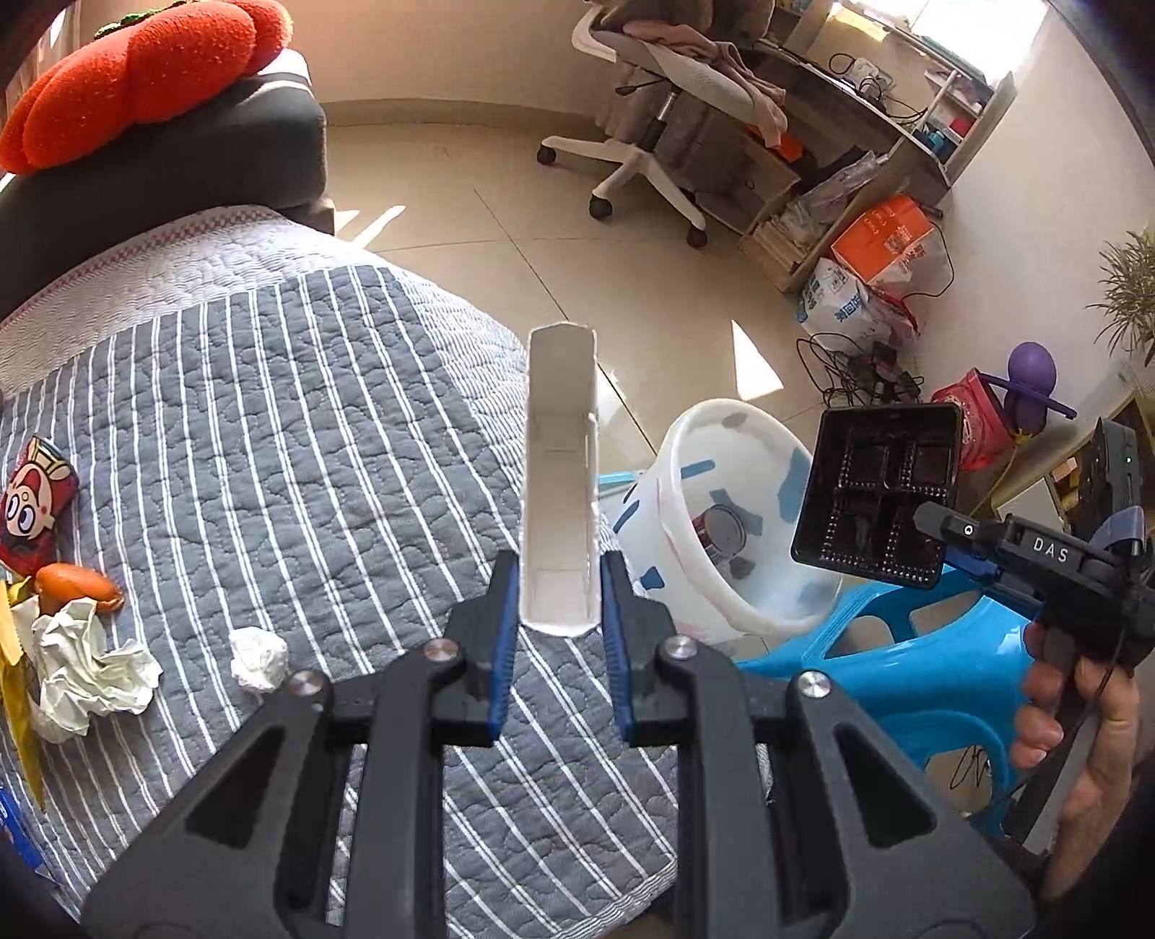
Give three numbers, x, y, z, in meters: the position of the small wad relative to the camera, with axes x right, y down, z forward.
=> [-0.144, 0.098, 0.162]
